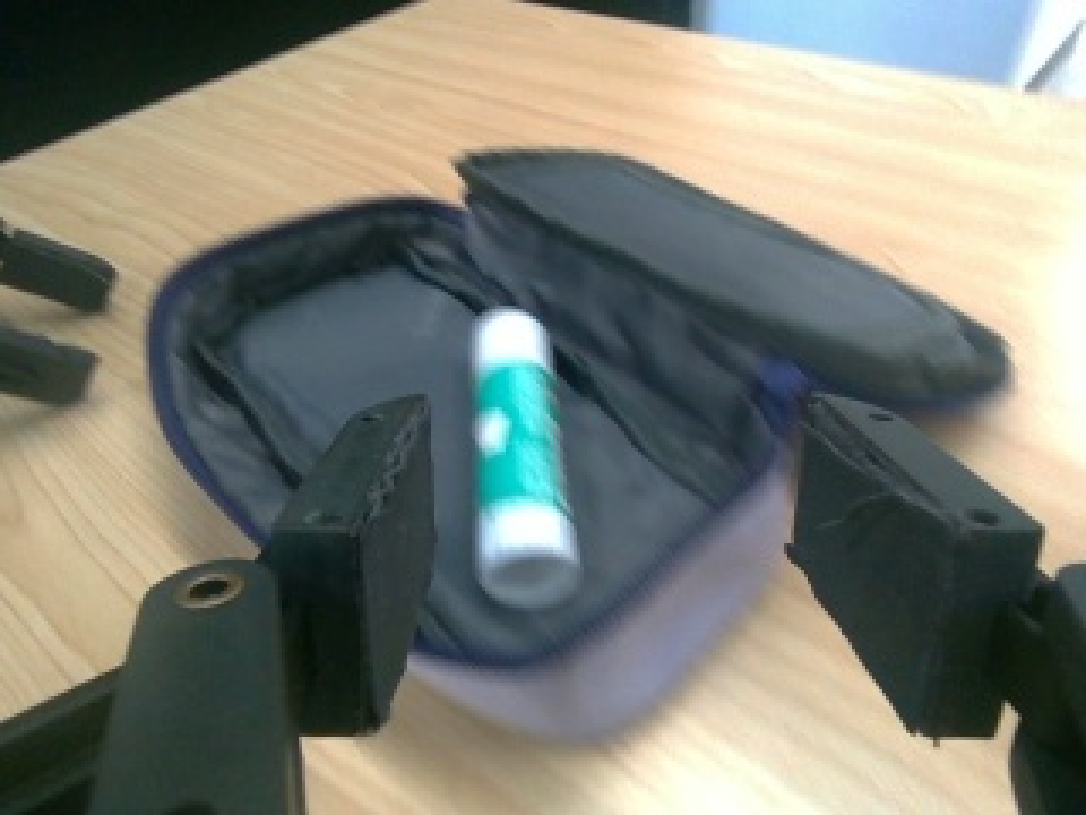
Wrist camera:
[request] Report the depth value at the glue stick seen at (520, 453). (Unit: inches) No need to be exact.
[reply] about 8 in
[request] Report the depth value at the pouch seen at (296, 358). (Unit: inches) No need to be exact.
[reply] about 11 in
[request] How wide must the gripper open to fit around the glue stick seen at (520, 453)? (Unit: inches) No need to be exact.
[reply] about 1 in
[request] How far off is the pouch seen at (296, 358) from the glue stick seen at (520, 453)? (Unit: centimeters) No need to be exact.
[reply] about 11 cm
